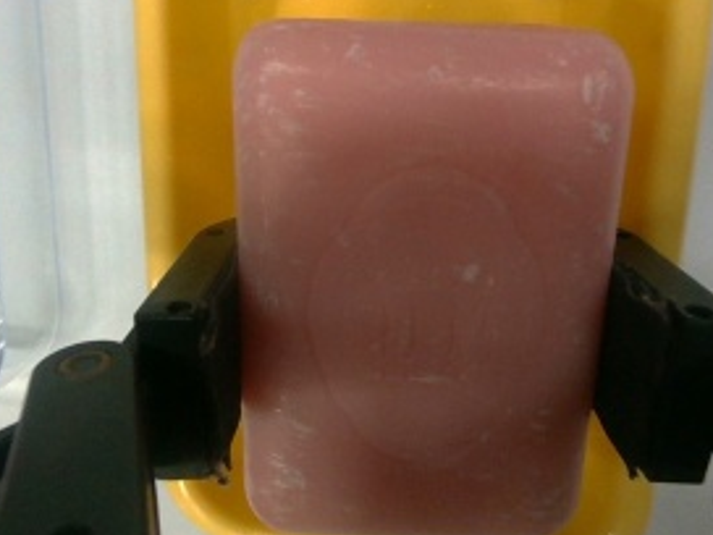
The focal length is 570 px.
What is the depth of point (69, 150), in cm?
14.5
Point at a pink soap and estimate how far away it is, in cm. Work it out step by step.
Location: (428, 276)
Endpoints: (241, 276), (605, 287)
Apparent size = sqrt((605 - 241)^2 + (287 - 276)^2) = 364 px
Actual size ≈ 5.0 cm
Depth = focal length * actual size / apparent size = 570 * 5.0 / 364 = 7.8 cm
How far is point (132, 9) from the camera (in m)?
0.135
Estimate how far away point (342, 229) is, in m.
0.075
